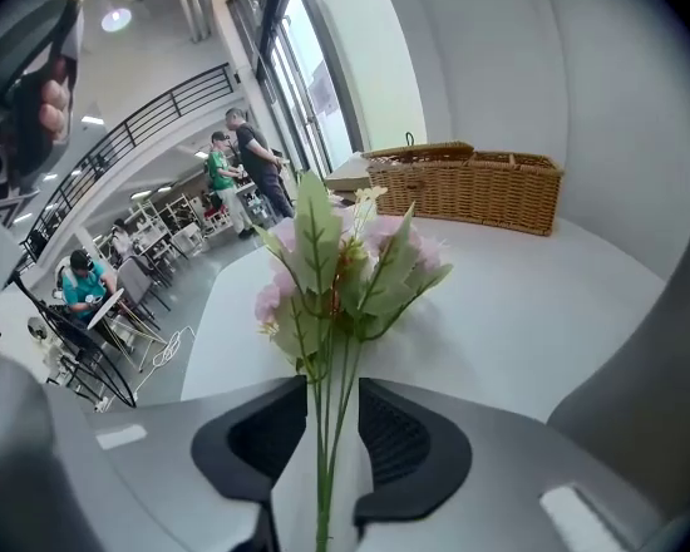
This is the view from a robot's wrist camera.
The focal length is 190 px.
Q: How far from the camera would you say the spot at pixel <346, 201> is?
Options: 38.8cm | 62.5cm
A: 62.5cm
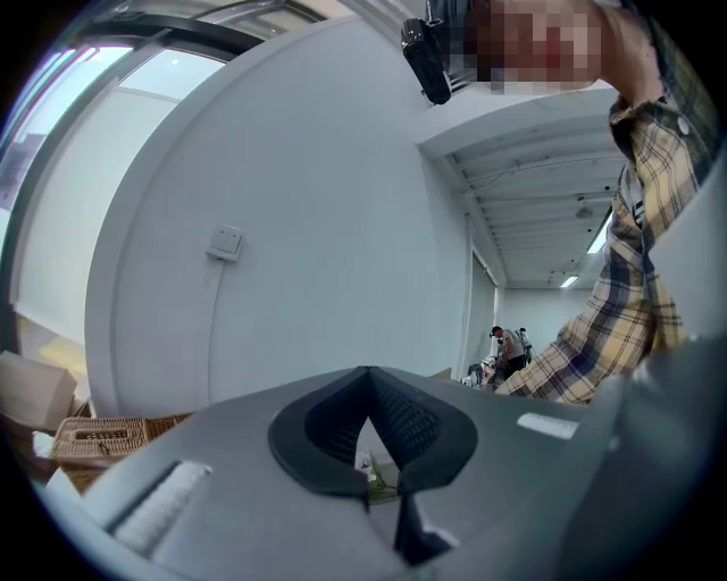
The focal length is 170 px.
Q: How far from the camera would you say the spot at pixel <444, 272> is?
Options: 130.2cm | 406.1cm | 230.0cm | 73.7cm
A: 130.2cm
